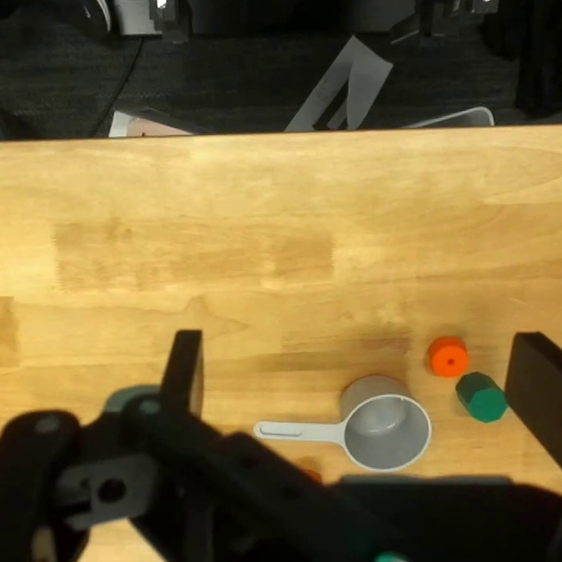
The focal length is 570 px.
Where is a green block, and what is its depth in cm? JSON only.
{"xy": [479, 393], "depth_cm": 56.2}
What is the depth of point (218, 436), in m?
0.099
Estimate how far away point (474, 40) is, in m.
1.279
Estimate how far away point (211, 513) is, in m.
0.095
